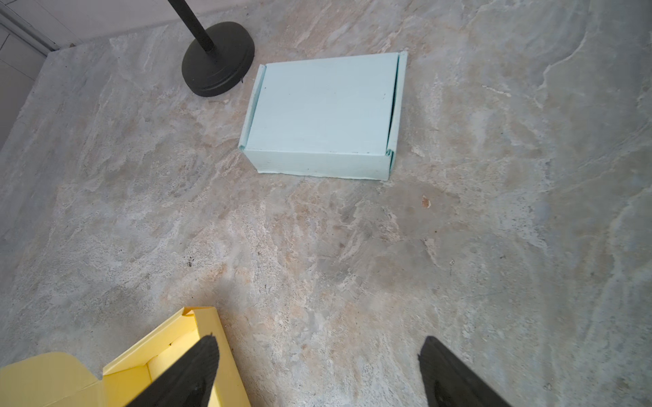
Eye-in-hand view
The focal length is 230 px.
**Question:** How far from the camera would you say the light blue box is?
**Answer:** 22.1 centimeters.

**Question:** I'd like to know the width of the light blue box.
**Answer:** I'd estimate 15.7 centimeters.

